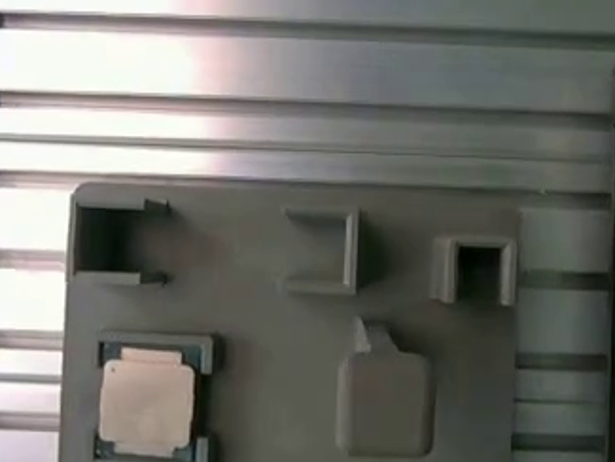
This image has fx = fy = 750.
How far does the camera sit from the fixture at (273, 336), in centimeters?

Depth: 36.5 cm.

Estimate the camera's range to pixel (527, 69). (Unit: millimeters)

Looks like 367 mm.

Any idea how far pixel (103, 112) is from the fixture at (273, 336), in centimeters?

Close to 14.0 cm.

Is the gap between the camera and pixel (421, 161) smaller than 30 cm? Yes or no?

no

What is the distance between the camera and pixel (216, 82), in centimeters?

Looks like 37.6 cm.

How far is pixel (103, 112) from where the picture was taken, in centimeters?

The camera is 38.0 cm from pixel (103, 112).

